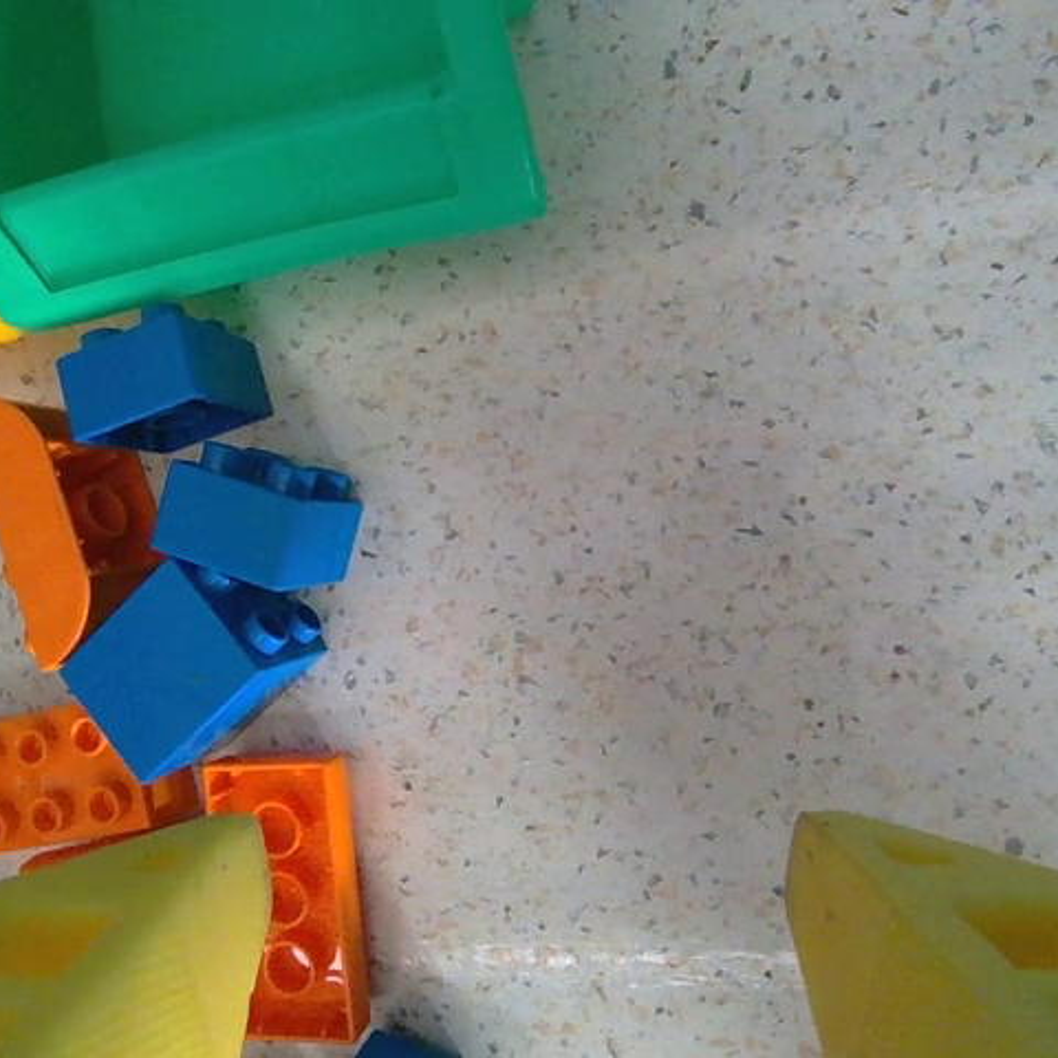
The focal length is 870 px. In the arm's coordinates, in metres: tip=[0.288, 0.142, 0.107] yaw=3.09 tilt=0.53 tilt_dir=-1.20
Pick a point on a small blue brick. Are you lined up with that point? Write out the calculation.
Small blue brick: pixel (166, 384)
Spot straight below the gripper: (630, 705)
Offset right in the image ≈ -0.090 m
Offset up in the image ≈ 0.068 m
Image right, in the arm's axes = (cos(yaw), sin(yaw)) = (cos(3.09), sin(3.09)) = (-0.999, 0.052)
Image up, in the arm's axes = (-sin(yaw), cos(yaw)) = (-0.052, -0.999)
Move = offset right * image right + offset up * image up = -0.090 * (-0.999, 0.052) + 0.068 * (-0.052, -0.999) = (0.086, -0.073) m
New position = tip + move = (0.288, 0.142) + (0.086, -0.073) = (0.374, 0.069) m
Length of the move = sqrt(0.086^2 + (-0.073)^2) = 0.113 m
Lined up (within 0.02 m)? 0.113 >= 0.02, so no
